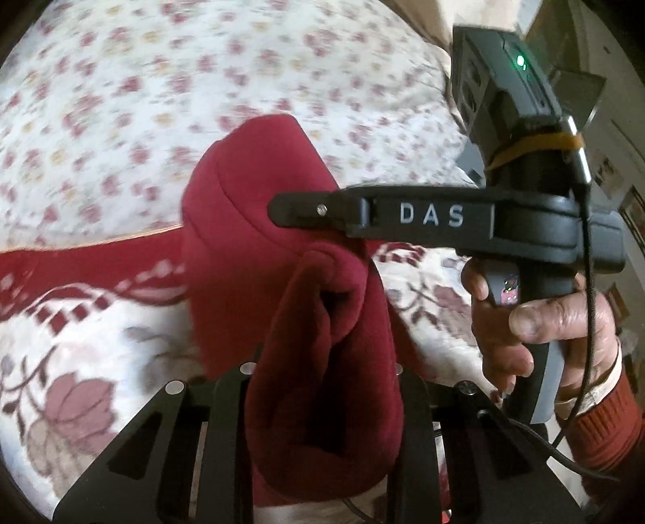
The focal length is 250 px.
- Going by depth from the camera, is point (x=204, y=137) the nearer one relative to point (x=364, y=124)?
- Yes.
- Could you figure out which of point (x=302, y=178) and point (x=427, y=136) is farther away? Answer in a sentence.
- Out of point (x=302, y=178) and point (x=427, y=136), the one further from the camera is point (x=427, y=136).
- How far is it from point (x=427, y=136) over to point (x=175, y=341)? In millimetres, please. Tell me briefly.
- The estimated distance from point (x=175, y=341) to point (x=427, y=136) is 707 mm.
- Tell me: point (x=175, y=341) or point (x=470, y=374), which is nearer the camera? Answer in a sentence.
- In this photo, of point (x=175, y=341) and point (x=470, y=374), the one closer to the camera is point (x=175, y=341).
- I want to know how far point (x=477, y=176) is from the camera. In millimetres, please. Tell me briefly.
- The depth of point (x=477, y=176) is 764 mm.
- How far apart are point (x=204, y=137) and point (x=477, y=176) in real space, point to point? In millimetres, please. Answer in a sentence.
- The real-world distance between point (x=204, y=137) and point (x=477, y=176) is approximately 909 mm.
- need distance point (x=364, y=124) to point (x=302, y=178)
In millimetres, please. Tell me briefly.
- The distance from point (x=364, y=124) to point (x=302, y=178) is 447 mm.
